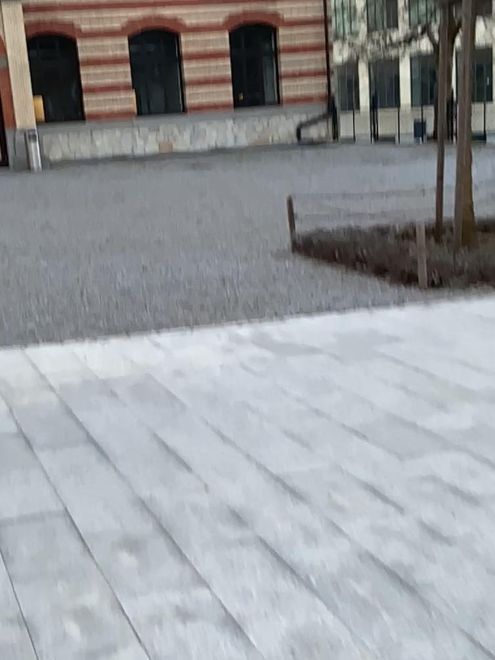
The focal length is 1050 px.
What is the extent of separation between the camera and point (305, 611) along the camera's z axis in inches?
128

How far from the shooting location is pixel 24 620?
10.6ft

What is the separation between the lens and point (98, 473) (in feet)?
15.0

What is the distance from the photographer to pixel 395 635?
3.07 m

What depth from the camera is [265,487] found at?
4.34m

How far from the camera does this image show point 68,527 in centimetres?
398

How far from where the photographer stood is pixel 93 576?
3533mm
